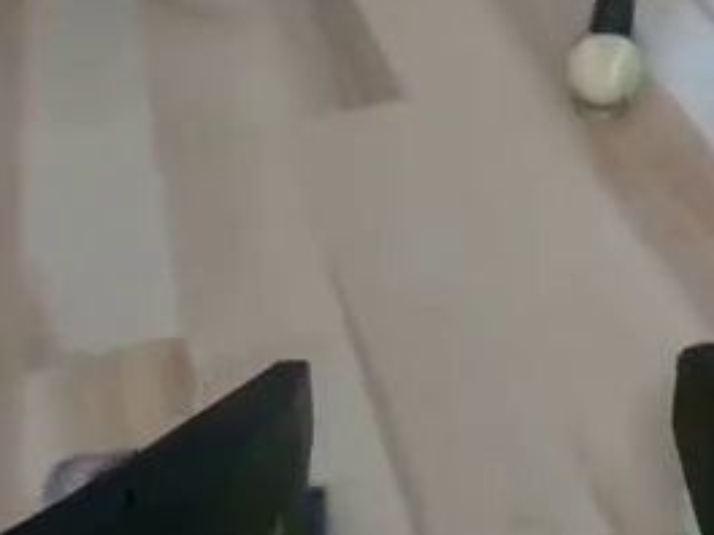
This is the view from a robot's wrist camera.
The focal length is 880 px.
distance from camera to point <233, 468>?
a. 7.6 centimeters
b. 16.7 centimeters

a

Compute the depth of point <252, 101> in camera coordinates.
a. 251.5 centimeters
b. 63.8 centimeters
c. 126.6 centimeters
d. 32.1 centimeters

d

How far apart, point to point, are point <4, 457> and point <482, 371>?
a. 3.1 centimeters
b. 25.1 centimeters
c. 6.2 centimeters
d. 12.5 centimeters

d

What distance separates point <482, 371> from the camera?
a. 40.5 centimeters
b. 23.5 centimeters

b

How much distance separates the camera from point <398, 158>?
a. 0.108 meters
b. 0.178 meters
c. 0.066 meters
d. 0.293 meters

d

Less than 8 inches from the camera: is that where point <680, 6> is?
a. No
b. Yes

a

